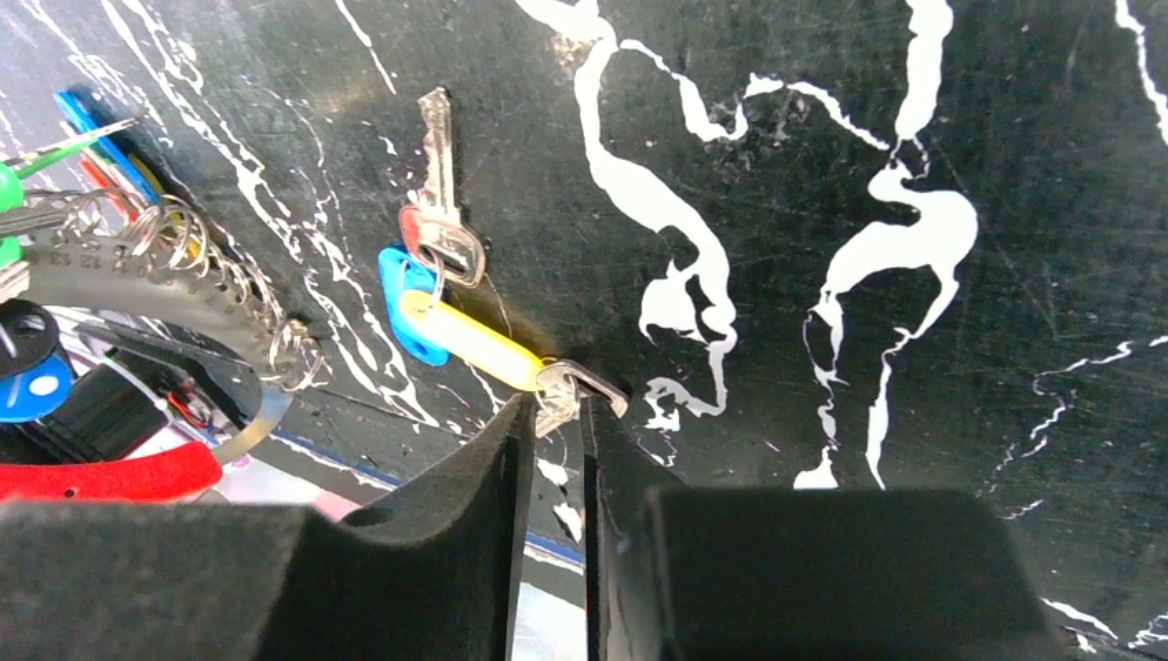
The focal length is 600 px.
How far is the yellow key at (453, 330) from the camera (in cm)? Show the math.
True size ≈ 4.7 cm
Edge pixels: (398, 299), (535, 378)
Size in the image = √((535 − 398)² + (378 − 299)²) = 158 px
Distance from the camera = focal length × true size ÷ size in the image = 600 × 4.7 ÷ 158 = 17.8 cm
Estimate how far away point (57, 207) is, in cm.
18.4
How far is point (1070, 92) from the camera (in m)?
0.071
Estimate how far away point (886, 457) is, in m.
0.126
